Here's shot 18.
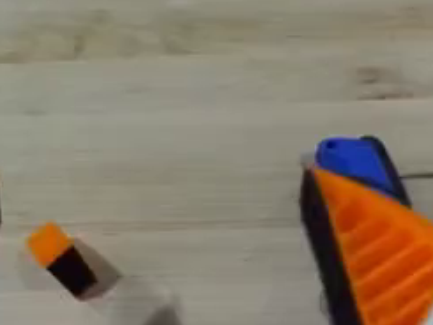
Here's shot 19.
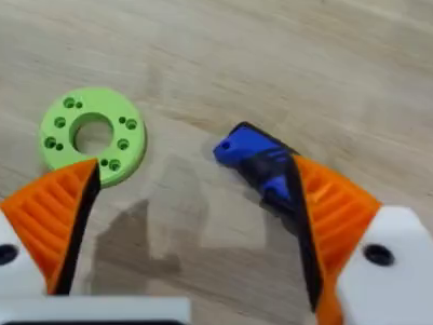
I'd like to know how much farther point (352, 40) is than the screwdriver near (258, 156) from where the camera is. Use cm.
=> About 8.2 centimeters.
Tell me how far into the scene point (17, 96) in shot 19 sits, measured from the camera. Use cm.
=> 34.6 centimeters.
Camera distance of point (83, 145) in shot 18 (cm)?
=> About 45.5 centimeters.
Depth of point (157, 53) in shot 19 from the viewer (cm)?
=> Maybe 37.5 centimeters.
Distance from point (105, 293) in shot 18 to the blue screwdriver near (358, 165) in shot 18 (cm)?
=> They're about 17.9 centimeters apart.
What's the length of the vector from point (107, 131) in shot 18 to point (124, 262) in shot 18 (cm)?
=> Best guess: 9.7 centimeters.
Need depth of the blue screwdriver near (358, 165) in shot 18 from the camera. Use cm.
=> The blue screwdriver near (358, 165) in shot 18 sits about 41.1 centimeters away.
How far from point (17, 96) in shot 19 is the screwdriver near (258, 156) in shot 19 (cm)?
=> The distance is about 22.4 centimeters.
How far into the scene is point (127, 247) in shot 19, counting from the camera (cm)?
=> 32.7 centimeters.
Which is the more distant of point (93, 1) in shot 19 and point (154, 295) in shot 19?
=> Point (93, 1) in shot 19 is the more distant one.
